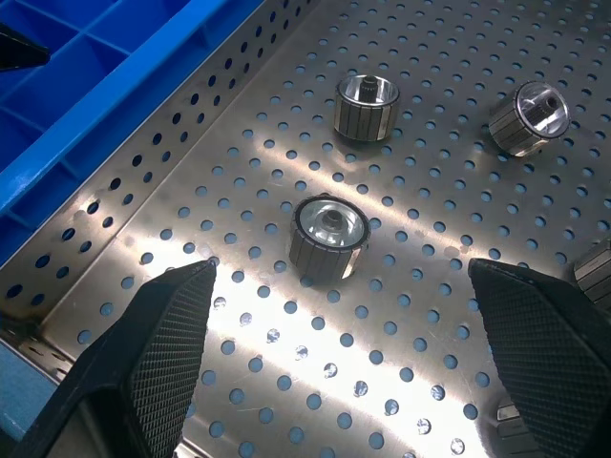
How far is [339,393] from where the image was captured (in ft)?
0.589

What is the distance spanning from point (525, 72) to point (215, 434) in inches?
12.42

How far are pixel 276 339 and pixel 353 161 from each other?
120 mm

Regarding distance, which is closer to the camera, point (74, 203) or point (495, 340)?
point (495, 340)

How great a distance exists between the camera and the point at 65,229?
17.7cm

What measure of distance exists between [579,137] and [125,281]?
0.990ft

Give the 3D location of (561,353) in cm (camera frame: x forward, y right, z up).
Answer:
(6.7, 4.7, -2.2)

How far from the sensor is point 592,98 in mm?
269

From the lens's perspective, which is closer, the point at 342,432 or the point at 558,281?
the point at 558,281

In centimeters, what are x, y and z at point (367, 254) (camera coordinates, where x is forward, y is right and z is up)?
(21.2, 3.8, -1.5)

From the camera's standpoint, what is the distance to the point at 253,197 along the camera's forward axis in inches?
8.87

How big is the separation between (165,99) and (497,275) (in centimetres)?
17.5

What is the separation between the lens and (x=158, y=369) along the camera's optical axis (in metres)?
0.066

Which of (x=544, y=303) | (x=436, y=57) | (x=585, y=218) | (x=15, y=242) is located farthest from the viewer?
(x=436, y=57)

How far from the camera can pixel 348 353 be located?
0.188 metres

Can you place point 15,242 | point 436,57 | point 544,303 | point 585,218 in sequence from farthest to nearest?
1. point 436,57
2. point 585,218
3. point 15,242
4. point 544,303

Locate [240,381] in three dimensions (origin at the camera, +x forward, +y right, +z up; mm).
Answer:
(181, -29, -74)

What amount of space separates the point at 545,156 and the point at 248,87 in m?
0.204

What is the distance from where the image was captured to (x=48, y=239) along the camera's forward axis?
0.563 ft

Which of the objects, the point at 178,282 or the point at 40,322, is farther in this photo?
the point at 40,322

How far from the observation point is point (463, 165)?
242 millimetres

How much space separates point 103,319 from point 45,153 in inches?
3.37

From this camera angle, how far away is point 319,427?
0.566ft
